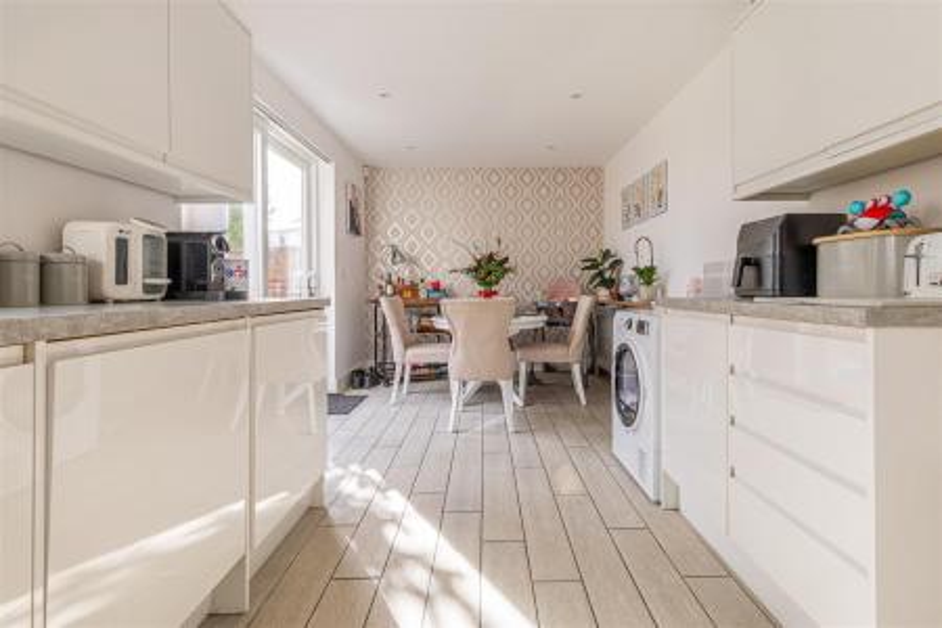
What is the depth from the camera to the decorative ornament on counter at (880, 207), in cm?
166.5
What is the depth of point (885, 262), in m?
1.589
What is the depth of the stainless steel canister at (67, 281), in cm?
142.2
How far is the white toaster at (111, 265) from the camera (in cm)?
157.7
